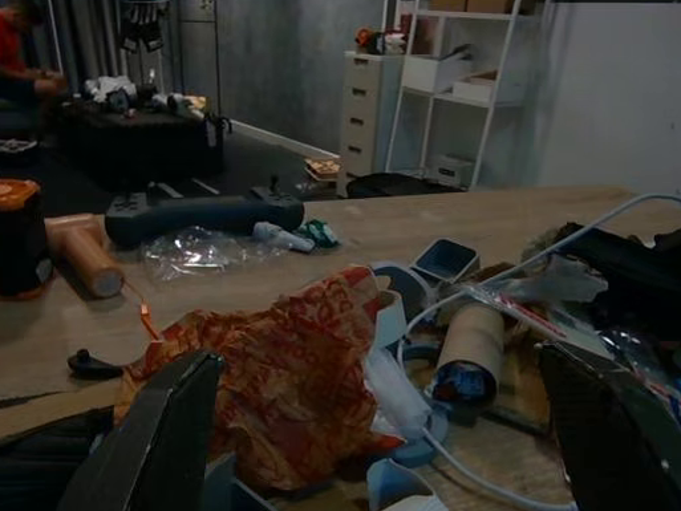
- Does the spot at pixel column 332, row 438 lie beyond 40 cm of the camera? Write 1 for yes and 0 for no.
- 0
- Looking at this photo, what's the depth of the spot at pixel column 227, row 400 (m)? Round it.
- 0.27 m.
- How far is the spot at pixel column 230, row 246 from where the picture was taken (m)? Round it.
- Approximately 0.54 m.
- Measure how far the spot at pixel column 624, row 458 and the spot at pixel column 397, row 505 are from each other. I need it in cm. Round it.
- Roughly 19 cm.
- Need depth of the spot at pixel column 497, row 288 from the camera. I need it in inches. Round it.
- 16 in or so.
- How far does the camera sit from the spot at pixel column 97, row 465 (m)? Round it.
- The depth is 0.07 m.
